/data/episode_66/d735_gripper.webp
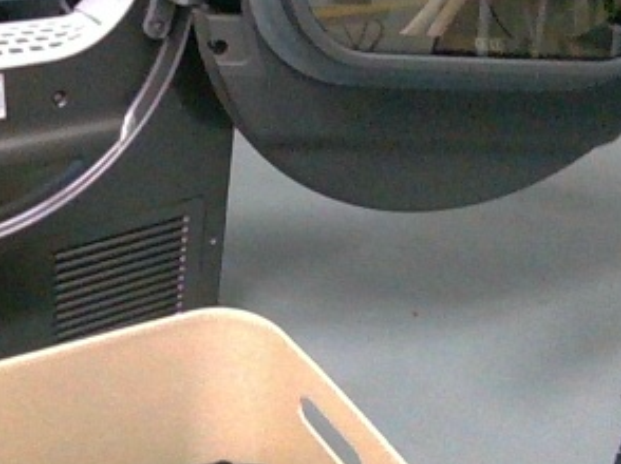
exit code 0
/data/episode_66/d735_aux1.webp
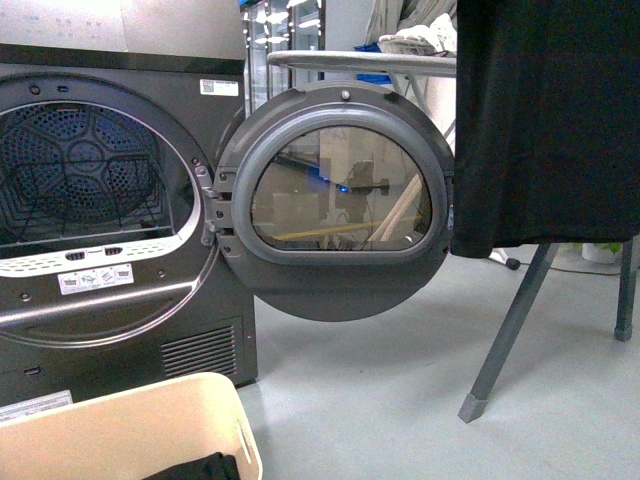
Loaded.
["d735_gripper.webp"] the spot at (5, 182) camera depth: 71.7 centimeters.
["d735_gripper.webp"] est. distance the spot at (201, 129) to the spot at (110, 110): 9.8 centimeters.
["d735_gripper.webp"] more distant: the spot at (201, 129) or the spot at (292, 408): The spot at (201, 129).
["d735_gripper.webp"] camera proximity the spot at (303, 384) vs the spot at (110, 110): The spot at (303, 384).
